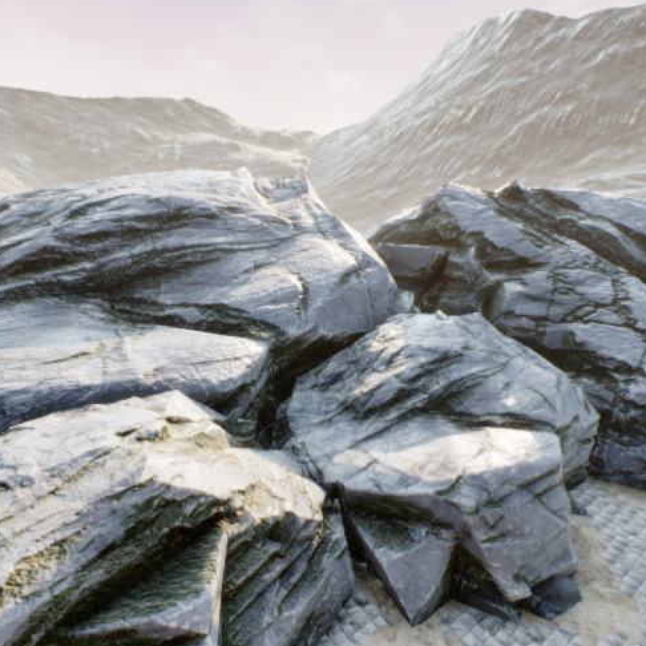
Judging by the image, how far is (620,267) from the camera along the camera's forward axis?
1415 cm

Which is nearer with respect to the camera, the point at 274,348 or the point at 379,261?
the point at 274,348

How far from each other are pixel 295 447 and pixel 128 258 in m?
7.47

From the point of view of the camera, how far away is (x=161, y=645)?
182 inches

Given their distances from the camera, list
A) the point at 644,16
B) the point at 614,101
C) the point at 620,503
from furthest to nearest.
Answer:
the point at 644,16 → the point at 614,101 → the point at 620,503

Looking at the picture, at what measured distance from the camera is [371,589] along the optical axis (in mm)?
8090

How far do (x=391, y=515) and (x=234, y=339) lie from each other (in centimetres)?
482

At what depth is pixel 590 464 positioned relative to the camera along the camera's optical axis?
457 inches

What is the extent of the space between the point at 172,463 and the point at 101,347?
4949mm

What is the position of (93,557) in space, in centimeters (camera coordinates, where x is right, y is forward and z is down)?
(-245, 472, 247)

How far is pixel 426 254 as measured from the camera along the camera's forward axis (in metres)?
16.7

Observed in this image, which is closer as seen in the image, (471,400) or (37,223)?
(471,400)

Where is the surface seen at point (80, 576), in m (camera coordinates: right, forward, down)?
(-2.50, 4.58, 2.57)

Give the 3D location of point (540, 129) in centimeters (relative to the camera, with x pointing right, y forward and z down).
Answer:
(3812, 7279, -3418)

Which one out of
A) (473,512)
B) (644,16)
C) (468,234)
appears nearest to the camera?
(473,512)

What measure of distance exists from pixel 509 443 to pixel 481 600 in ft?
8.84

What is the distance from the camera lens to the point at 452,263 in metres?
16.3

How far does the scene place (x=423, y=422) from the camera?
31.4 ft

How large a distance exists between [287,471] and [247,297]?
492 cm

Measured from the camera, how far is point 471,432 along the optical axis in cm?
920

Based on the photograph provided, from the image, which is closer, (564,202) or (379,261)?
(379,261)

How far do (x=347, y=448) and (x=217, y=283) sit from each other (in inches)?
235

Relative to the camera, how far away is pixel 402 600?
24.3 feet
